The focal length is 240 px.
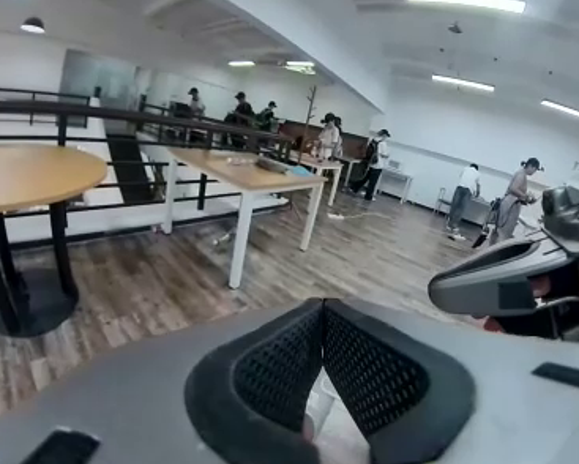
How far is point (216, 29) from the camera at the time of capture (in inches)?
170.75

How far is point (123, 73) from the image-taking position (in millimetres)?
5030

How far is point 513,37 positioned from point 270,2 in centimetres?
349.8

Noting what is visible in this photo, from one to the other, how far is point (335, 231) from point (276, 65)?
4707mm

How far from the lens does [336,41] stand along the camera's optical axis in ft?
9.03

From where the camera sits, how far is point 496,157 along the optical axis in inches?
155.90

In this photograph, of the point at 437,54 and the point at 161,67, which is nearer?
the point at 437,54

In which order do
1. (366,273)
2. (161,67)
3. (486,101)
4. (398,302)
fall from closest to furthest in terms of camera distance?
1. (398,302)
2. (366,273)
3. (486,101)
4. (161,67)

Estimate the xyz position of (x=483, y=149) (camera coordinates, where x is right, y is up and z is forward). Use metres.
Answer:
(4.338, 1.696, 4.078)

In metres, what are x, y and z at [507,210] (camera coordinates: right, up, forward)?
(2.952, 0.156, 2.494)

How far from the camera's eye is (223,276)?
5.679 feet

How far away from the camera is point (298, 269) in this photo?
6.672 ft

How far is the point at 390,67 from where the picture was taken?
440.2cm

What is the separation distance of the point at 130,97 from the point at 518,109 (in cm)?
993.6

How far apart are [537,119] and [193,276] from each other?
22.002 ft

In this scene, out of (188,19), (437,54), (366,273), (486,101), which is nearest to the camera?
(366,273)

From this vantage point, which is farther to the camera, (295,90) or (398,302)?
(295,90)

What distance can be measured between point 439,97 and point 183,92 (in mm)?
6629

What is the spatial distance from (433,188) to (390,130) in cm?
179.6

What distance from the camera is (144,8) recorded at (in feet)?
12.01

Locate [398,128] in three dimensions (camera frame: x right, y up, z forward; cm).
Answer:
(264.8, 247.0, 504.0)

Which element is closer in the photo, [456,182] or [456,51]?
[456,51]

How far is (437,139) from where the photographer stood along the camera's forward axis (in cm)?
460.7
